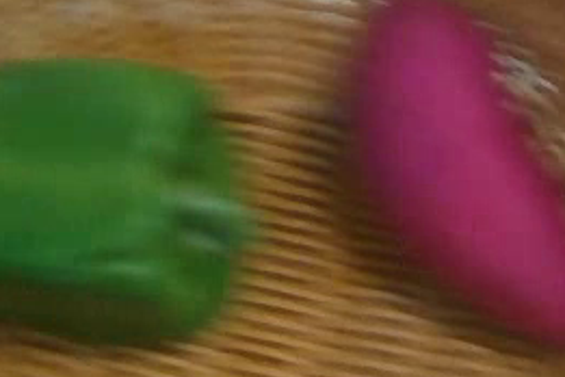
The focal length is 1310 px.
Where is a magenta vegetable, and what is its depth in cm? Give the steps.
Pixel: (453, 174)
Edges: (379, 10), (536, 338)
Apparent size = sqrt((536 - 379)**2 + (338 - 10)**2) = 364 px
Actual size ~ 9.8 cm
Distance = focal length * actual size / apparent size = 1310 * 9.8 / 364 = 35.3 cm
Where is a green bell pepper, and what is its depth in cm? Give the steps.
Pixel: (63, 200)
Edges: (43, 327), (107, 62)
Apparent size = sqrt((107 - 43)**2 + (327 - 62)**2) = 273 px
Actual size ~ 7.1 cm
Distance = focal length * actual size / apparent size = 1310 * 7.1 / 273 = 34.1 cm
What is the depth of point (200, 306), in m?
0.343
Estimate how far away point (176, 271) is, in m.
0.326
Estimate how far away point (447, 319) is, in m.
0.359
